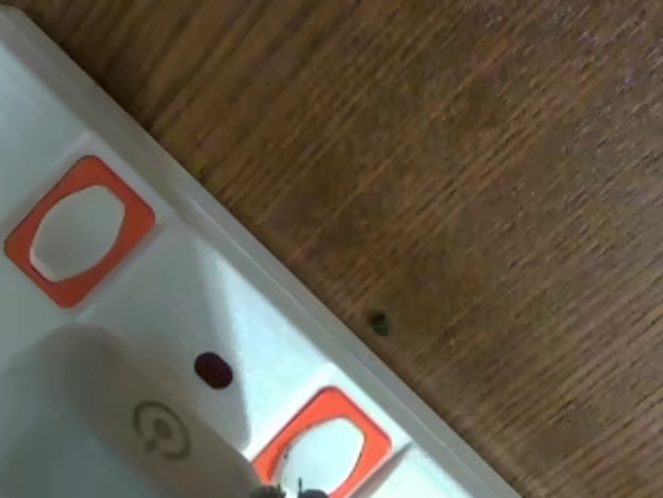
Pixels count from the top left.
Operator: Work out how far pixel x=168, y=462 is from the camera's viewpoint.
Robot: Roughly 9.3 centimeters.
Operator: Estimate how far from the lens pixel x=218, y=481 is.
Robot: Roughly 9.7 centimeters.
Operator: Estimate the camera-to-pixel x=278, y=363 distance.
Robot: Roughly 11.1 centimeters.
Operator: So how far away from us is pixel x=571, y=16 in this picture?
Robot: Roughly 11.6 centimeters.
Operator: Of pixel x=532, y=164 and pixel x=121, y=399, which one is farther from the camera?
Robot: Pixel x=532, y=164.
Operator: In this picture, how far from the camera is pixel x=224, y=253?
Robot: Roughly 10.9 centimeters.
